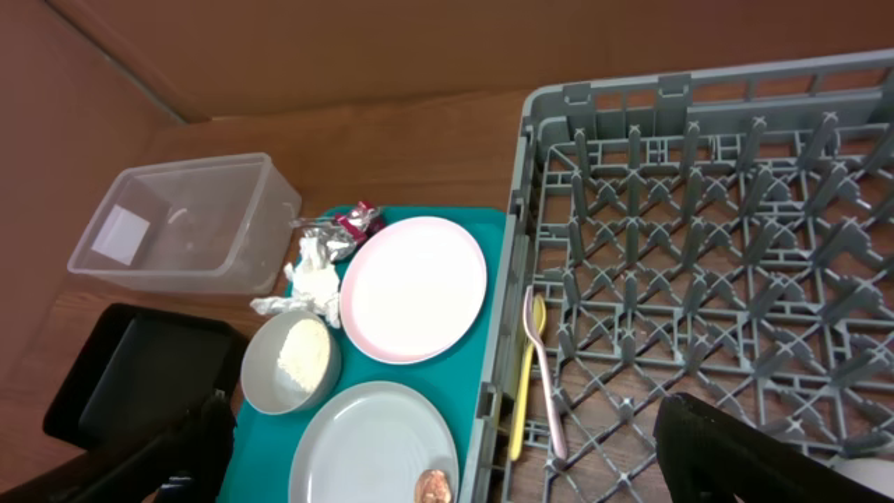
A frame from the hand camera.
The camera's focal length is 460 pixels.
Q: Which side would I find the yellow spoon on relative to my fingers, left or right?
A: right
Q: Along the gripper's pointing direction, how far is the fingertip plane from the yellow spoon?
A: 22.9 centimeters
